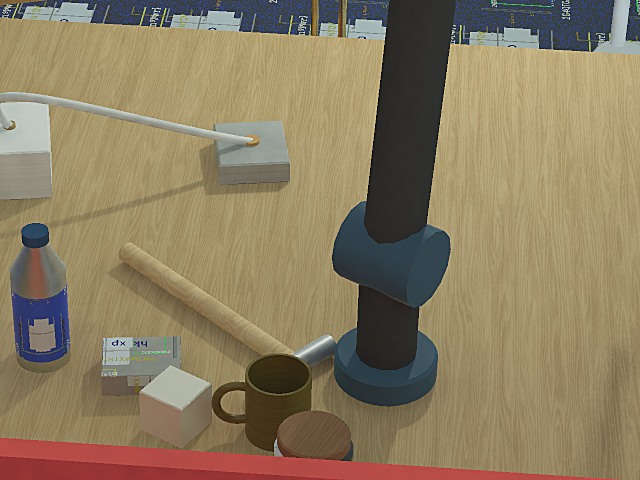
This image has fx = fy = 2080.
How far is the cube at (175,406) from where the picture was taken (m)? -> 2.23
how far away is the bottle at (39,303) from the camera in this shot
Use m. -> 2.30
Point (573,167) or the jar at (314,437): which one is nearer the camera? -> jar at (314,437)
Depth-wise, point (353,336) or point (287,103): which comes first? -> point (353,336)
Determine whether point (13,428) is located at a distance greater than 3.1 m from the camera. -> no
How far into the scene is the box at (136,362), counting from the camera (m)? -> 2.33
Tell me if point (431,359) is beyond 1 m from the camera. -> yes
Which is further off, point (416,205) or point (279,39)? -> point (279,39)
